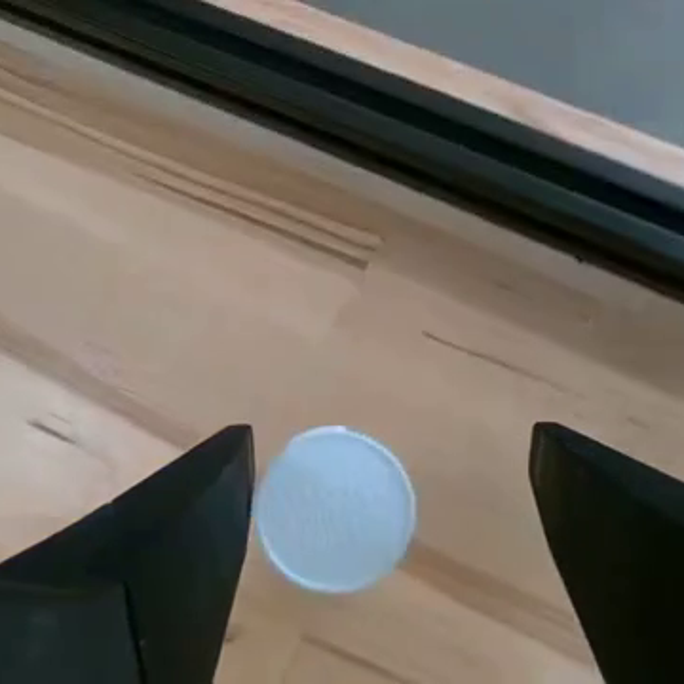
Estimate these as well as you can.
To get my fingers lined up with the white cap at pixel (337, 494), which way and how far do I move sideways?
0.012 meters left.
